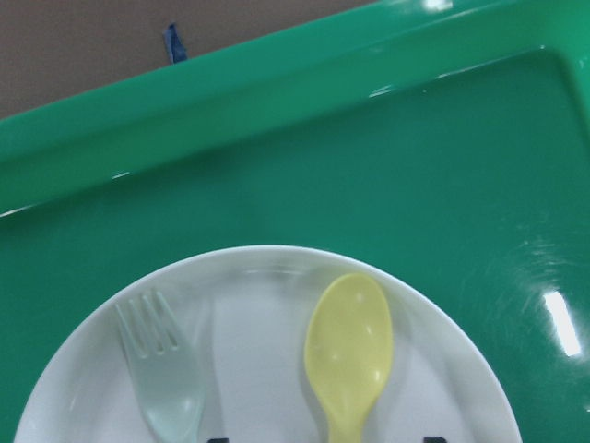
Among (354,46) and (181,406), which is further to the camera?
(181,406)

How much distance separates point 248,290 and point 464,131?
0.110 meters

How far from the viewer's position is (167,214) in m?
0.176

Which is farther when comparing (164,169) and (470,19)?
(164,169)

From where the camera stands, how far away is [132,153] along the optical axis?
0.166 metres

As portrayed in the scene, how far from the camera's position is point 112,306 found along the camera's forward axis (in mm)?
158

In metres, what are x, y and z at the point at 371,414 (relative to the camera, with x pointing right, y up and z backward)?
(0.030, -0.076, -0.169)

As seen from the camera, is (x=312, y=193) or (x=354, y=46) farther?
(x=312, y=193)

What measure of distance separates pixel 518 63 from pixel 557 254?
81 mm

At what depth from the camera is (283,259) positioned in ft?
0.545

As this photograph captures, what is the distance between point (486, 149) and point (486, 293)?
6.0cm

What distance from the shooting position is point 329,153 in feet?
0.578

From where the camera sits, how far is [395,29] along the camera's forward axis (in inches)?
5.69

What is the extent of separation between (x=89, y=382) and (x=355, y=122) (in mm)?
147

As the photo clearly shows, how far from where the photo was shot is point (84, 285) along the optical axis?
0.575 feet

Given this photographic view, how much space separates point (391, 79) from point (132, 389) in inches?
6.30

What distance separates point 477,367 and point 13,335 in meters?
0.185

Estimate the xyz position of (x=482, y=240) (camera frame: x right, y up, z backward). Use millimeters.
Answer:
(78, -7, -177)

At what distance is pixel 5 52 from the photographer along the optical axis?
0.176m

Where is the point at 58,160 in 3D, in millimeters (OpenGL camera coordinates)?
(-86, 23, -155)

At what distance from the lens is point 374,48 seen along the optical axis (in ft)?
0.488
